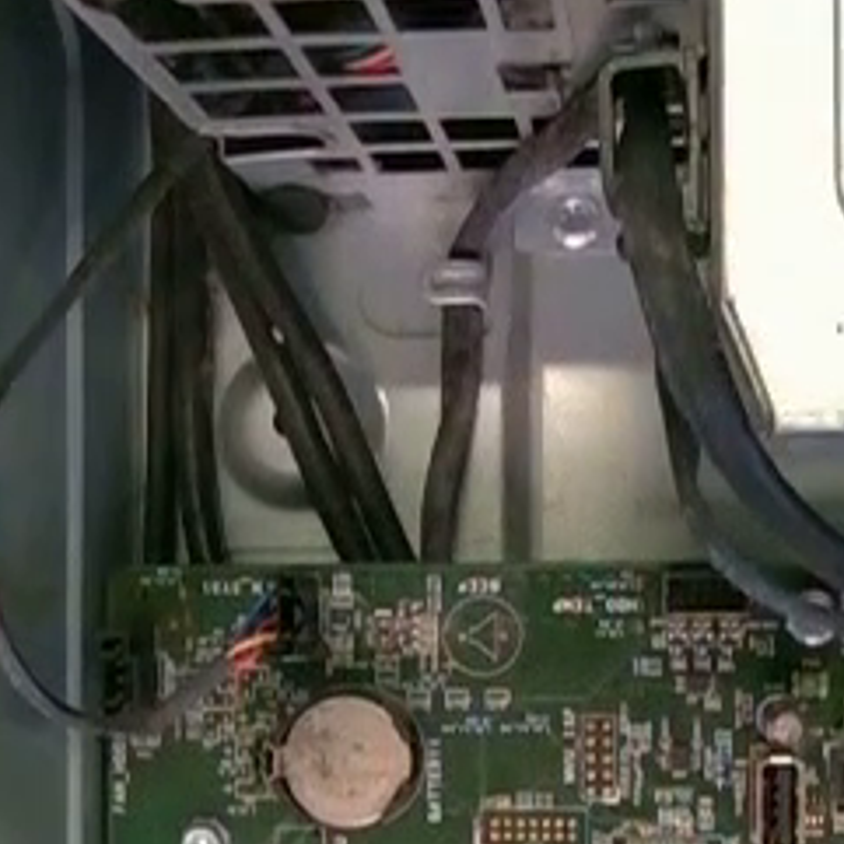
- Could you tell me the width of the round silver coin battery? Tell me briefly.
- I'd say 2.2 centimetres.
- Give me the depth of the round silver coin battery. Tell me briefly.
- Its depth is about 21.1 centimetres.
